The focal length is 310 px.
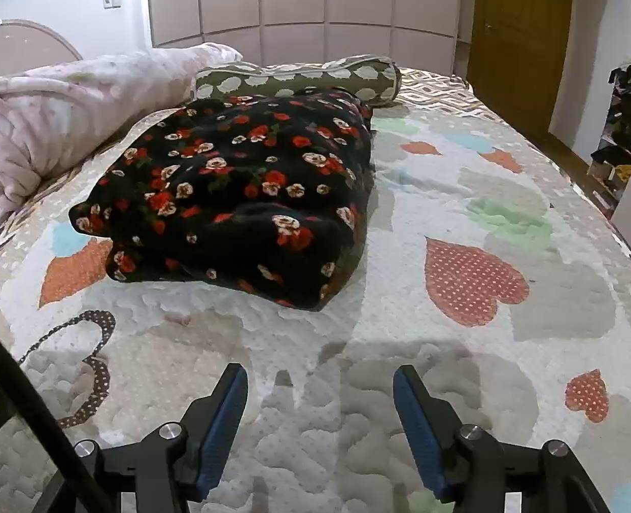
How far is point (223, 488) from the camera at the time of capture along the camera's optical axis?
4.59 inches

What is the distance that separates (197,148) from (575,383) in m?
0.35

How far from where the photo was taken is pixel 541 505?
4.1 cm

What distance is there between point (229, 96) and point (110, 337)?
0.49 m

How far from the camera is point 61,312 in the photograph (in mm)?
205

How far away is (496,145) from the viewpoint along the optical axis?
1.540ft

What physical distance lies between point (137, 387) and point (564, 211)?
1.563 ft

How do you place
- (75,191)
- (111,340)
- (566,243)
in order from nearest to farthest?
(111,340)
(566,243)
(75,191)

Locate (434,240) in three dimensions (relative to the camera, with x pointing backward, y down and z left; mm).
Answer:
(-255, -15, -103)

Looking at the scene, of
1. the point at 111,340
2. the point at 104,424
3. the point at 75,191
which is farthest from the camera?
the point at 75,191

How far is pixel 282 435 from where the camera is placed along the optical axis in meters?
0.14

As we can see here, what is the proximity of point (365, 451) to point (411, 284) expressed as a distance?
0.402ft

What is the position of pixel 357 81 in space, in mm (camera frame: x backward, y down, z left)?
(-532, -341, -78)

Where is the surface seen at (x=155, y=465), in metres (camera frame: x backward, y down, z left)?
(-0.055, 0.049, 0.039)

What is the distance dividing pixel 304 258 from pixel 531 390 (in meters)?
0.17

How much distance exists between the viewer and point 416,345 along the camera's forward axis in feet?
0.59

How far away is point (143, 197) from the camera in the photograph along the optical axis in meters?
0.20

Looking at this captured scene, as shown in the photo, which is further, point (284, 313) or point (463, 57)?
point (463, 57)

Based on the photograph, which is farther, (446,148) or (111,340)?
(446,148)

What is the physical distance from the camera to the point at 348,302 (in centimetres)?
20.5

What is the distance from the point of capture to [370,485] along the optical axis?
11.9cm

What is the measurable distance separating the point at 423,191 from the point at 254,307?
0.22 m

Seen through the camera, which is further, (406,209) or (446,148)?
(446,148)
